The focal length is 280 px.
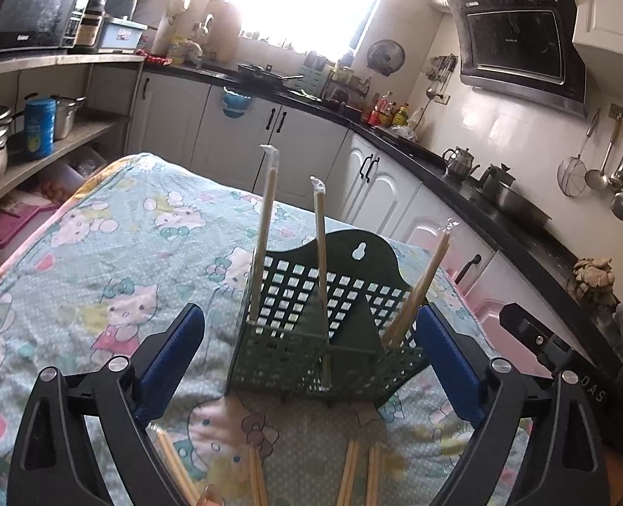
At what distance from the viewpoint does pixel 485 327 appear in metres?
0.54

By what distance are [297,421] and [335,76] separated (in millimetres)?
2079

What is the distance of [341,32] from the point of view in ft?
5.44

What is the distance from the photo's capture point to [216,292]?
1.081ft

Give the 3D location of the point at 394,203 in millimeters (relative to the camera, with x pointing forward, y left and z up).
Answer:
(1007, -312, 182)

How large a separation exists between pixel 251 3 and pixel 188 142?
48.84 inches

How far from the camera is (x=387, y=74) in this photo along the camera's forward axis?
179.3 centimetres

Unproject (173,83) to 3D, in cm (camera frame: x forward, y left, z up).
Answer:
(118.7, 75.4, 91.2)

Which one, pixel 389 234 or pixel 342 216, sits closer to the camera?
pixel 389 234

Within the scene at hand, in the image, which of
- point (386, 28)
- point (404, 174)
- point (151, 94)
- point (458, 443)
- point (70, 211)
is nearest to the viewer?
point (458, 443)

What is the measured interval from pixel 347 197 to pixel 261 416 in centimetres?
127.5

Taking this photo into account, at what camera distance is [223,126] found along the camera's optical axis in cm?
139.4

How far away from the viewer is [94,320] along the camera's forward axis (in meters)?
0.22

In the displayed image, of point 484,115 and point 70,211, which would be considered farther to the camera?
point 484,115

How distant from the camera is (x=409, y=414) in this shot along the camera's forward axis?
0.921 feet

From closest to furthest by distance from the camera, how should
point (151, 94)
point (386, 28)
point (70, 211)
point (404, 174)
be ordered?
point (70, 211)
point (404, 174)
point (151, 94)
point (386, 28)

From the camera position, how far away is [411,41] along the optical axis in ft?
5.41

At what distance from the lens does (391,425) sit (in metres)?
0.26

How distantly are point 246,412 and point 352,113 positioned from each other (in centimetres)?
191.7

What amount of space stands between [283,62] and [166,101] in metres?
0.93

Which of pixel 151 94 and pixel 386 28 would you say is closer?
pixel 151 94

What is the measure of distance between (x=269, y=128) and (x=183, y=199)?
3.778 ft

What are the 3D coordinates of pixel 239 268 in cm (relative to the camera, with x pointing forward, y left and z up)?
(38.5, 10.1, -2.2)
